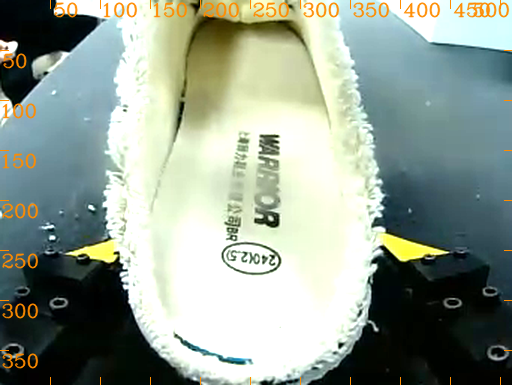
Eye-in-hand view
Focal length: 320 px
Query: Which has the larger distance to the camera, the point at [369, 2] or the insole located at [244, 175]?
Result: The point at [369, 2].
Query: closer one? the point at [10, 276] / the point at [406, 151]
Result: The point at [10, 276].
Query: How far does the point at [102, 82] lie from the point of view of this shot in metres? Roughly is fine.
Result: 0.21 m.
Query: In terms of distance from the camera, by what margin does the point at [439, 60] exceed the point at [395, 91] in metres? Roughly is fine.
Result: 0.04 m.
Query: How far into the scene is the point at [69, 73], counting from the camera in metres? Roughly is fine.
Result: 0.23 m.
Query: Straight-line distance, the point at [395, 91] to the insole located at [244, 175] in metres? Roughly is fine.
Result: 0.15 m.
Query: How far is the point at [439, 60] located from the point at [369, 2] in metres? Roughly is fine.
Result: 0.18 m.
